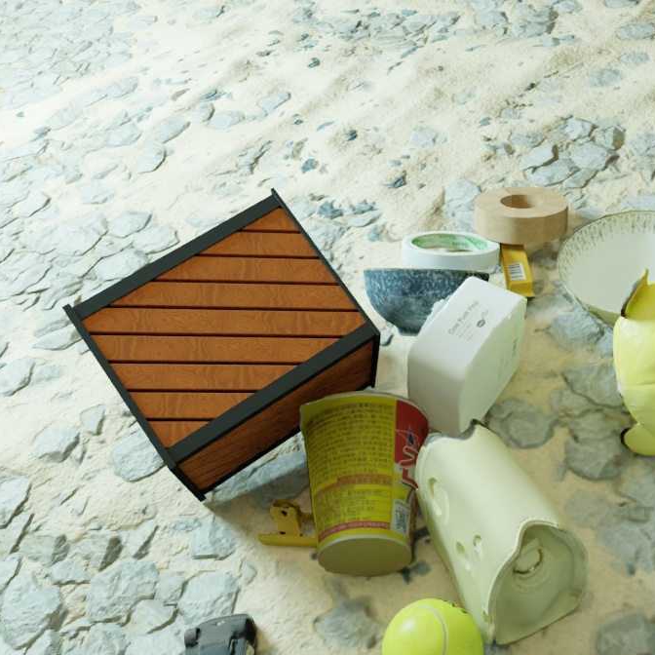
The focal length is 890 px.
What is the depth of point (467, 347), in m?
0.693
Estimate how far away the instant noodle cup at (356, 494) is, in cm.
66.3
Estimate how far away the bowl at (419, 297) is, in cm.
80.5
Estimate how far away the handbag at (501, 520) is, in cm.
60.9
